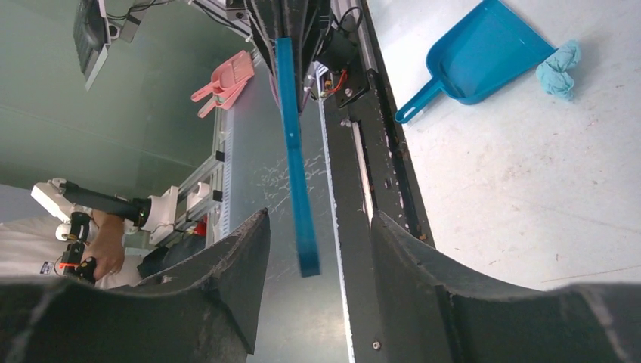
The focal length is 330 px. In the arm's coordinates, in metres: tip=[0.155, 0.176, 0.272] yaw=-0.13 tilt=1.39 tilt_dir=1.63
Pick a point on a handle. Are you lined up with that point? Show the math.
Handle: pixel (430, 90)
Spot straight below the gripper: (515, 275)
Error right in the image ≈ -0.044 m
Error up in the image ≈ 0.243 m
Image right, in the arm's axes = (cos(yaw), sin(yaw)) = (cos(-0.13), sin(-0.13)) = (0.992, -0.130)
Image up, in the arm's axes = (-sin(yaw), cos(yaw)) = (0.130, 0.992)
Move = error right · image right + error up · image up = -0.044 · (0.992, -0.130) + 0.243 · (0.130, 0.992) = (-0.012, 0.247) m
New position = tip + move = (0.155, 0.176) + (-0.012, 0.247) = (0.143, 0.423) m
Distance to move = √((-0.012)² + 0.247²) = 0.247 m
Lined up (within 0.02 m)? 0.247 ≥ 0.02, so no
